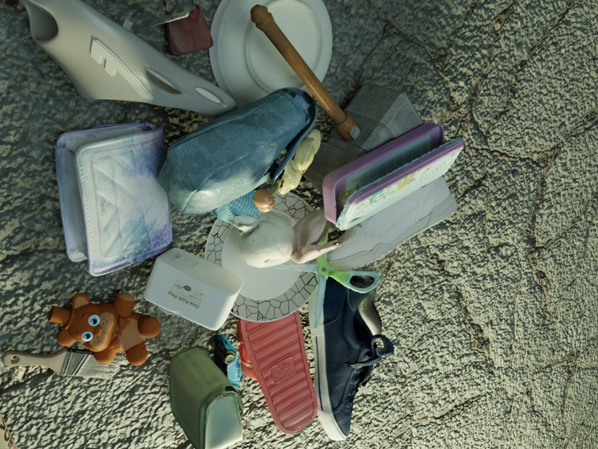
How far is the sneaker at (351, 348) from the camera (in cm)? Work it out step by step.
Opposite edges: (331, 278), (343, 440)
True size across the line of sight: about 25.4 cm
Size in pixels = sqrt((343 - 331)^2 + (440 - 278)^2) = 162 px
Focal length: about 570 px
Depth = focal length * true size / size in pixels = 570 * 25.4 / 162 = 89.4 cm
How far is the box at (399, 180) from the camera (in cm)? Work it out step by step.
Opposite edges: (324, 214), (461, 138)
True size across the line of sight: about 20.8 cm
Size in pixels = sqrt((461 - 324)^2 + (214 - 138)^2) = 157 px
Depth = focal length * true size / size in pixels = 570 * 20.8 / 157 = 75.5 cm
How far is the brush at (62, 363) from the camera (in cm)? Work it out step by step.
Opposite edges: (1, 356), (119, 366)
True size across the line of sight: about 15.0 cm
Size in pixels = sqrt((119 - 1)^2 + (366 - 356)^2) = 118 px
Depth = focal length * true size / size in pixels = 570 * 15.0 / 118 = 72.5 cm
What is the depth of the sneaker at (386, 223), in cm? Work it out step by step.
Opposite edges: (330, 263), (452, 194)
True size across the line of sight: about 21.6 cm
Size in pixels = sqrt((452 - 330)^2 + (263 - 194)^2) = 140 px
Depth = focal length * true size / size in pixels = 570 * 21.6 / 140 = 87.9 cm
